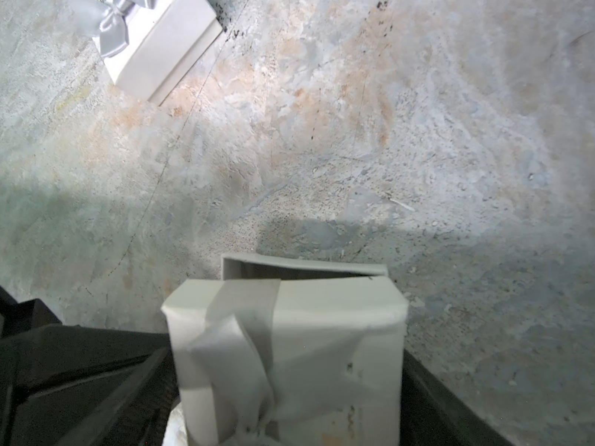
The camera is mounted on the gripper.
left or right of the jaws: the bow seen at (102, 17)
Left.
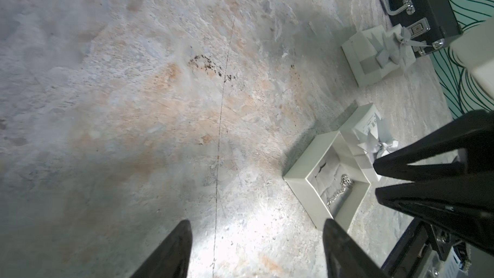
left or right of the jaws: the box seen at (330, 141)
Right.
